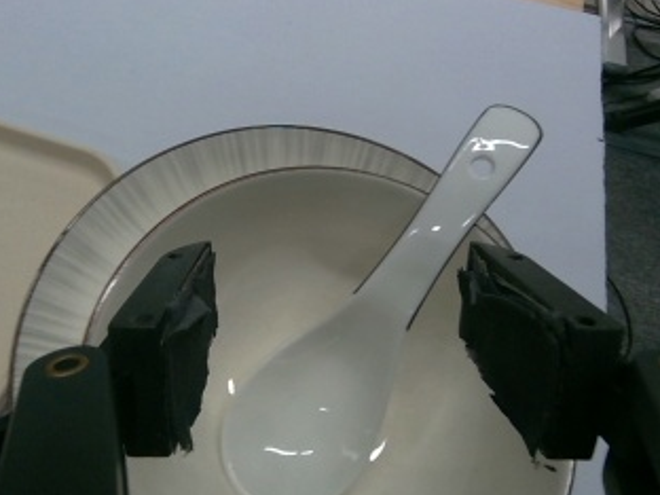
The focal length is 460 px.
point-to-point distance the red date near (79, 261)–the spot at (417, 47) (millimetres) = not in the image
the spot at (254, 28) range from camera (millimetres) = 290
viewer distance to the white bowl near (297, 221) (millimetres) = 149
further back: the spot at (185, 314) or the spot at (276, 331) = spot at (276, 331)
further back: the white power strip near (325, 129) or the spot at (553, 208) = white power strip not found
